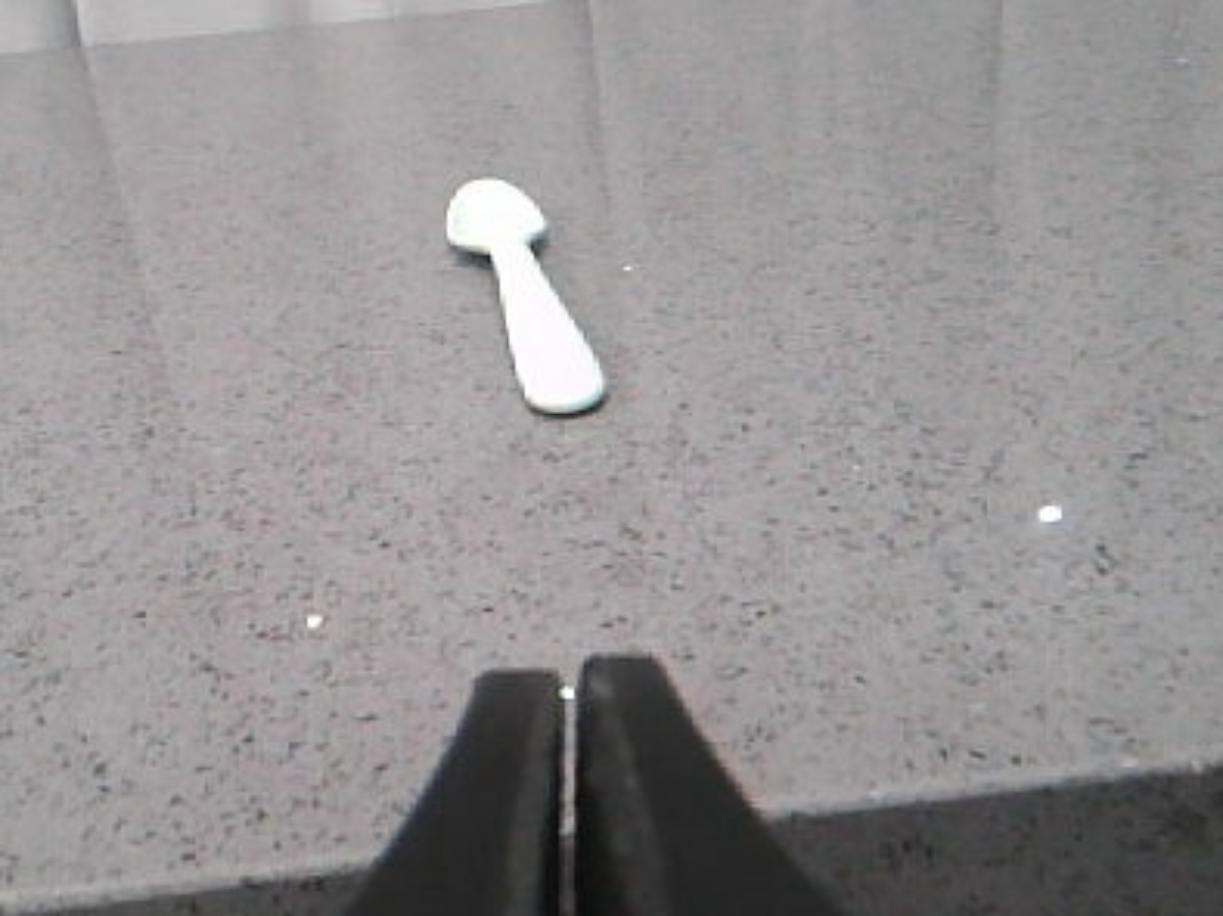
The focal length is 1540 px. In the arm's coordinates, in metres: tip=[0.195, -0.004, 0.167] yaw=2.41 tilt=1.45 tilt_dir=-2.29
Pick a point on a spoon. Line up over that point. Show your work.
Spoon: at (491, 218)
Going straight down, the gripper lands: below the image
Gap right in the image ~ -0.023 m
Gap up in the image ~ 0.379 m
Image right, in the arm's axes = (cos(yaw), sin(yaw)) = (cos(2.41), sin(2.41)) = (-0.744, 0.668)
Image up, in the arm's axes = (-sin(yaw), cos(yaw)) = (-0.668, -0.744)
Move = gap right * image right + gap up * image up = -0.023 * (-0.744, 0.668) + 0.379 * (-0.668, -0.744) = (-0.236, -0.297) m
Goal = tip + move = (0.195, -0.004) + (-0.236, -0.297) = (-0.041, -0.301) m
Length of the move = sqrt((-0.236)**2 + (-0.297)**2) = 0.379 m
Lined up before the move (within 0.02 m)? 0.379 >= 0.02, so no
